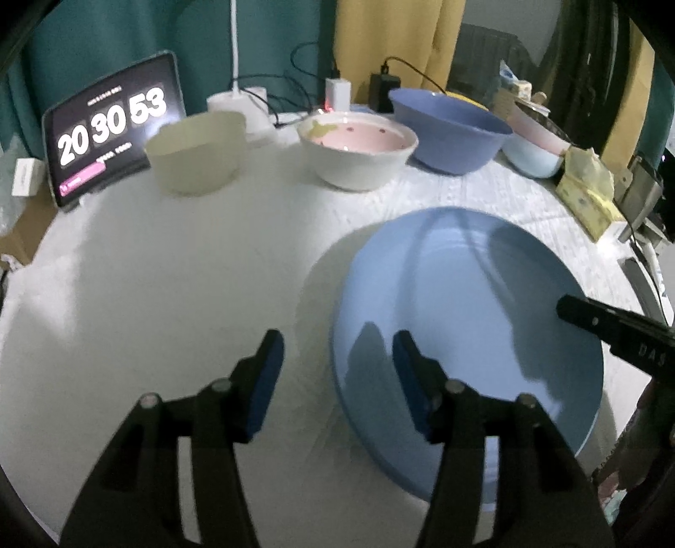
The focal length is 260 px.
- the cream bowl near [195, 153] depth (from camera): 19.2cm
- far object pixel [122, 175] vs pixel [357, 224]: pixel [122, 175]
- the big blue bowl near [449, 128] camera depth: 21.3cm
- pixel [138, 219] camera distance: 21.6cm
